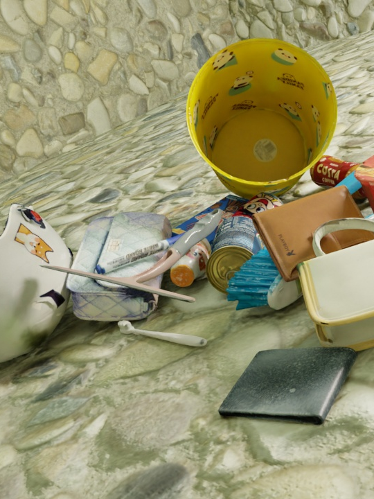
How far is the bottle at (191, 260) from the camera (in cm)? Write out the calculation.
Edge pixels: (173, 283), (211, 246)
Real span: about 8.0 cm
Span in the image = sqrt((211 - 173)^2 + (283 - 246)^2) = 53 px
Focal length: about 640 px
Depth = focal length * real span / span in the image = 640 * 8.0 / 53 = 96.6 cm
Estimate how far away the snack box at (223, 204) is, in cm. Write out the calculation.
Edge pixels: (172, 243), (244, 198)
Real span: about 14.6 cm
Span in the image = sqrt((244 - 172)^2 + (243 - 198)^2) = 85 px
Depth = focal length * real span / span in the image = 640 * 14.6 / 85 = 109.9 cm
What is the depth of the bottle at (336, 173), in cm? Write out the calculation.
Edge pixels: (309, 172), (364, 194)
Real span: about 9.8 cm
Span in the image = sqrt((364 - 309)^2 + (194 - 172)^2) = 59 px
Depth = focal length * real span / span in the image = 640 * 9.8 / 59 = 106.3 cm
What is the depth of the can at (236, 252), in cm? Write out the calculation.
Edge pixels: (252, 219), (206, 278)
Real span: about 10.6 cm
Span in the image = sqrt((252 - 206)^2 + (278 - 219)^2) = 75 px
Depth = focal length * real span / span in the image = 640 * 10.6 / 75 = 90.5 cm
